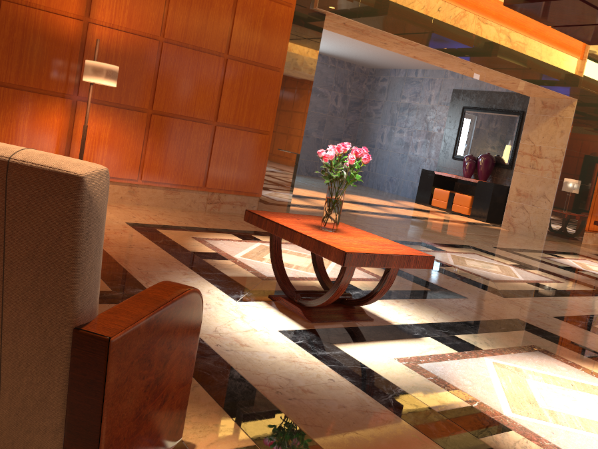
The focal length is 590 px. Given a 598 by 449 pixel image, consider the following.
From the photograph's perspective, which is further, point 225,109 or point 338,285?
point 225,109

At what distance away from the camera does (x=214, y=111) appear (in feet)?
22.9

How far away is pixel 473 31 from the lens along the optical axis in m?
9.12

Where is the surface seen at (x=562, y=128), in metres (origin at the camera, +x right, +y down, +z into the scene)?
(5.05, -1.84, 11.12)

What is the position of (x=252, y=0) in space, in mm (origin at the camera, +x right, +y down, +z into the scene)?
(-550, -2653, 6914)

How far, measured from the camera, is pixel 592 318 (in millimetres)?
5234

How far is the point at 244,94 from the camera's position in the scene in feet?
23.4

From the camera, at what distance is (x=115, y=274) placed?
3924 millimetres

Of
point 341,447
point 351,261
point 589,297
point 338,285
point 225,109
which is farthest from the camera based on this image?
point 225,109

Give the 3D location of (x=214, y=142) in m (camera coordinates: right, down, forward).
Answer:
(-1.02, -0.98, 7.06)

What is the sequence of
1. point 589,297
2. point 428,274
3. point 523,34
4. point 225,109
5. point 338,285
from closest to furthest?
point 338,285 → point 428,274 → point 589,297 → point 225,109 → point 523,34

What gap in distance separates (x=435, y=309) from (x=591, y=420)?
66.5 inches

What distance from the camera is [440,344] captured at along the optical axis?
372cm

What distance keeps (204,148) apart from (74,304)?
5.73 meters

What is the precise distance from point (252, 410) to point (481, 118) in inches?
505

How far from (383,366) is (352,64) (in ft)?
49.2

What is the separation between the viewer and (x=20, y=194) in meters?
1.38

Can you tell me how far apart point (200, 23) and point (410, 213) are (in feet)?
21.0

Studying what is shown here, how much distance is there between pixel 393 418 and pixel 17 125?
4926 mm

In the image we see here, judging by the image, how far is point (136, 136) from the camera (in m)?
6.54

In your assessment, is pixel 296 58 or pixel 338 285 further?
pixel 296 58

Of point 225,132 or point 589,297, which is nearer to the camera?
point 589,297

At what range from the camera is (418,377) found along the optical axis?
10.1 feet
